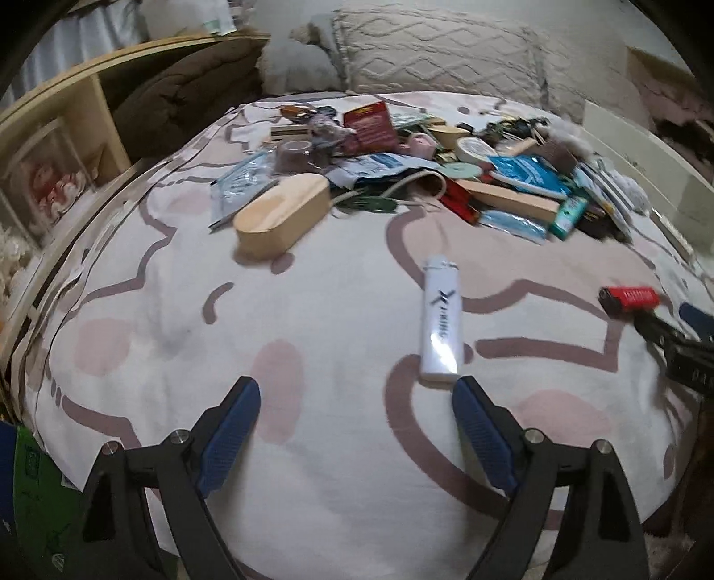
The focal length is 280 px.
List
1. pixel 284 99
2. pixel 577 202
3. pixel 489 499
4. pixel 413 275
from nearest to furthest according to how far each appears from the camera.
pixel 489 499
pixel 413 275
pixel 577 202
pixel 284 99

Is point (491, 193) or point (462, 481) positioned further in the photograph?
point (491, 193)

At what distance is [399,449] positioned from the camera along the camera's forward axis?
0.097m

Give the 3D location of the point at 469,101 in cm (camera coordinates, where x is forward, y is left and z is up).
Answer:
(40.3, -23.4, 41.6)

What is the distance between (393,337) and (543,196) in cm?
18.4

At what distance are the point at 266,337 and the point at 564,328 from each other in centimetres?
16.0

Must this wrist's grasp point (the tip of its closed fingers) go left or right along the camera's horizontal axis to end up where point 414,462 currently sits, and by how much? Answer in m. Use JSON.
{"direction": "right", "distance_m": 0.024}

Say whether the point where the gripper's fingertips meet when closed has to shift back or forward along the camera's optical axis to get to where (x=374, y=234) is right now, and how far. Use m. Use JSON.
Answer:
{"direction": "forward", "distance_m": 0.050}

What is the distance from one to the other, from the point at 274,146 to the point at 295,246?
151 millimetres

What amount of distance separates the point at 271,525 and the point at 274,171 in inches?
11.01

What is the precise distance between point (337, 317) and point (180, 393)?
0.090 m

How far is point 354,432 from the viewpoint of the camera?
0.334 ft

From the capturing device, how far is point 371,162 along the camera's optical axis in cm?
21.5

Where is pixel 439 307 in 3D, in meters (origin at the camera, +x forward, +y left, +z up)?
(0.137, -0.044, -0.001)

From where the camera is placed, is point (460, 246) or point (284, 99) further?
point (284, 99)

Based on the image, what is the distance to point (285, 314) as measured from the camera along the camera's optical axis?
0.139 m

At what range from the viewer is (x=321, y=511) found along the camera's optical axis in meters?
0.083

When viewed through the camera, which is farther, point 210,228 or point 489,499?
point 210,228

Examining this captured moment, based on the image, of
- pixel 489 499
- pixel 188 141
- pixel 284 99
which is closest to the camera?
pixel 489 499

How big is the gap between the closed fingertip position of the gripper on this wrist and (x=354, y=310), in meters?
0.034

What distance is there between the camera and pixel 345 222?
0.194 metres

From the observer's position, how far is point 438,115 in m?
0.396

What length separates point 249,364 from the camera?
120mm

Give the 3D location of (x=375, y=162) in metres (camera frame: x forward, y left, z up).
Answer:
(0.214, -0.018, 0.125)

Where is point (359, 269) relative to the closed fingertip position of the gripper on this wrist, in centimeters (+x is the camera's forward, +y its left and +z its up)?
(2.9, -0.3, 5.6)

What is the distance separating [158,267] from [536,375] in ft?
0.802

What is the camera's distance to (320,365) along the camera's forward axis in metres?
0.121
